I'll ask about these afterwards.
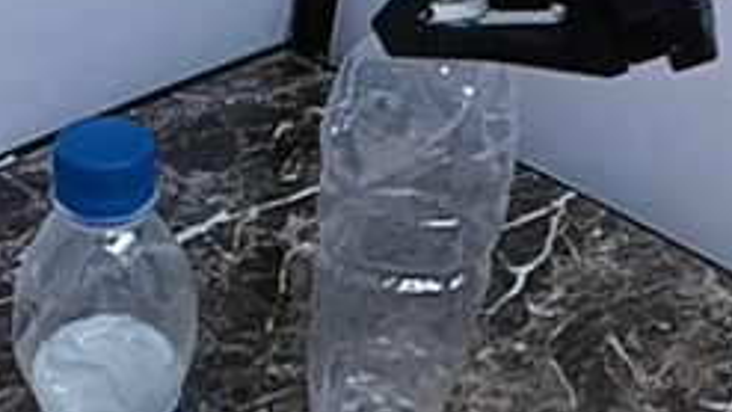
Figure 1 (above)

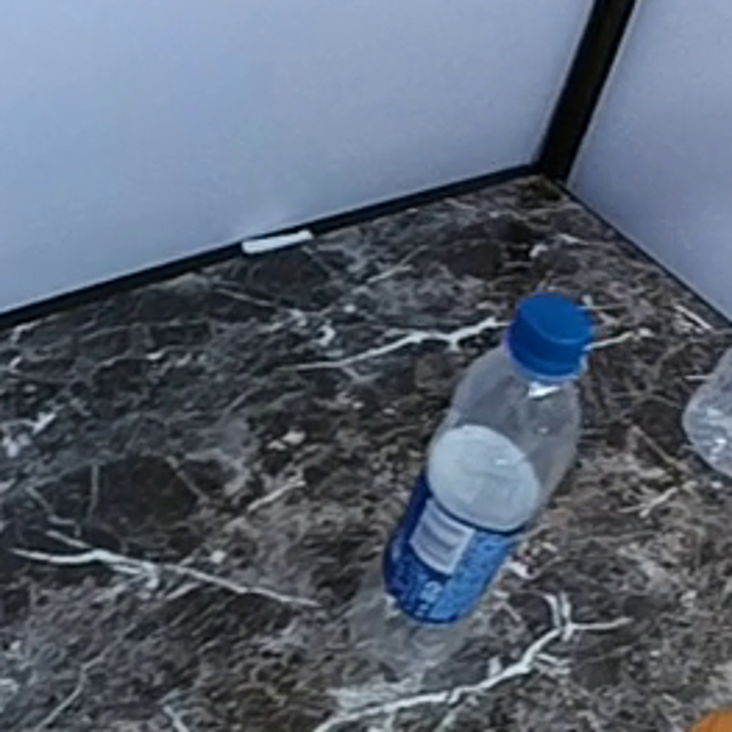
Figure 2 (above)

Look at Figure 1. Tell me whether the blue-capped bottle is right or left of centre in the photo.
left
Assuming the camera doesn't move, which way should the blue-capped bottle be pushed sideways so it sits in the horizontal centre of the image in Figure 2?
left
